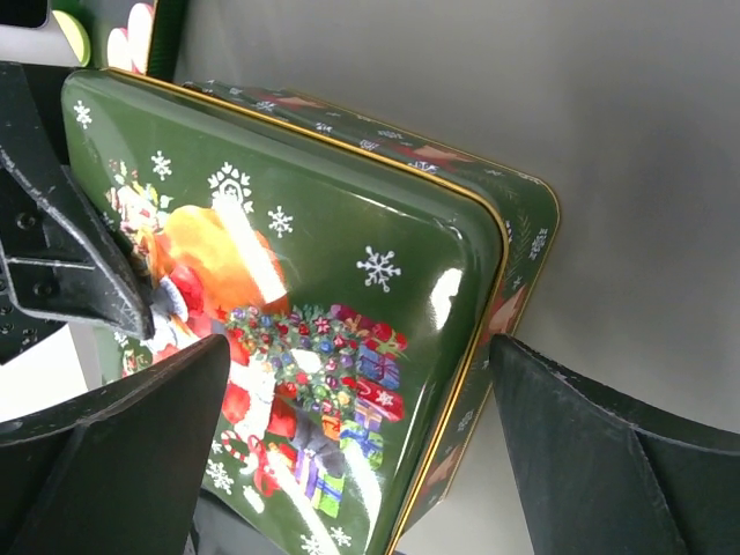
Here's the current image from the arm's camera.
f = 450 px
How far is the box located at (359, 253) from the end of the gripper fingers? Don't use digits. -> four centimetres
